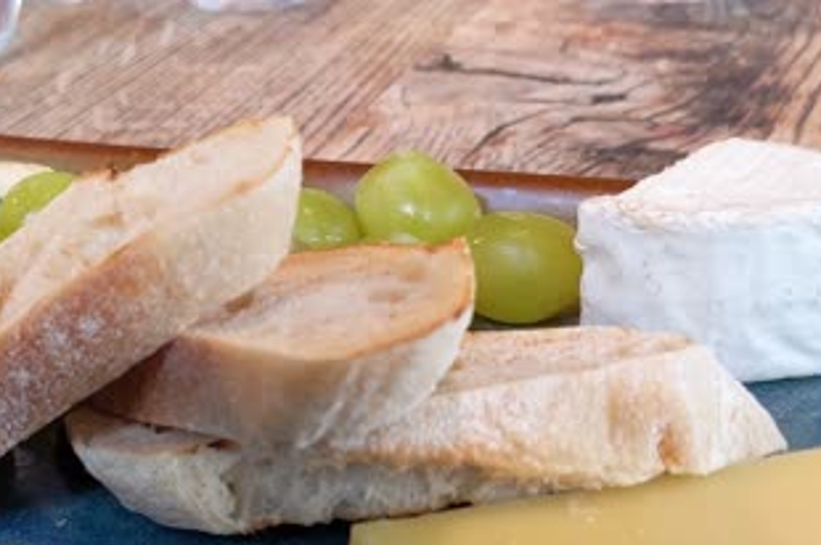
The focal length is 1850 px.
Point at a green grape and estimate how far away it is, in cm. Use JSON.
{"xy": [414, 202], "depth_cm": 35.3}
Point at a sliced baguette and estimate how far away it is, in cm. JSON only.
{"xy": [459, 435], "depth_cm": 28.8}
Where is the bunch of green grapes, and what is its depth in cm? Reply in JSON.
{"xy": [446, 212], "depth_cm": 35.6}
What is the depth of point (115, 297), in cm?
29.8
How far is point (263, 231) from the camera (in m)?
0.305
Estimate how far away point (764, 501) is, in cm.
28.3
